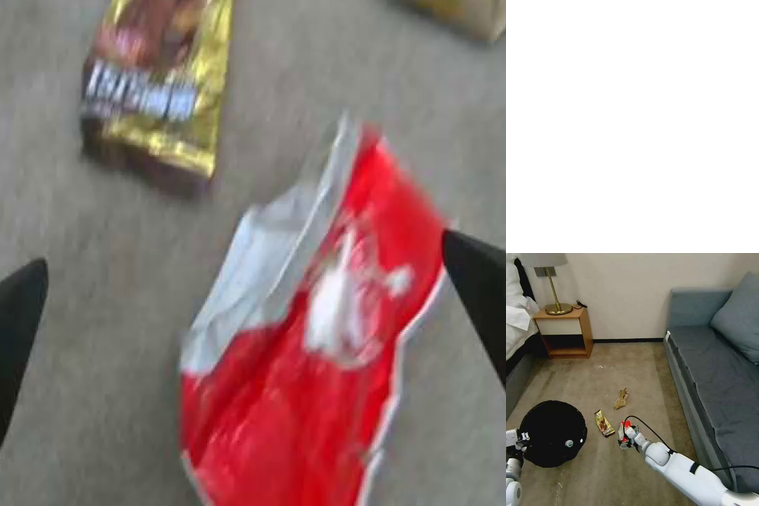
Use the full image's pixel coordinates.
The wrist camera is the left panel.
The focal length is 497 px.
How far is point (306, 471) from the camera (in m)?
0.19
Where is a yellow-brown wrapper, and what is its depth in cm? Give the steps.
Position in the image: (167, 49)
Edges: (108, 8), (231, 23)
Apparent size = √((231 - 108)² + (23 - 8)²) = 124 px
Real size ≈ 7.3 cm
Depth = focal length × real size / apparent size = 497 × 7.3 / 124 = 29.3 cm
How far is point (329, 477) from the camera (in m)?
0.19
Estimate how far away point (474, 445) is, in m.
0.23
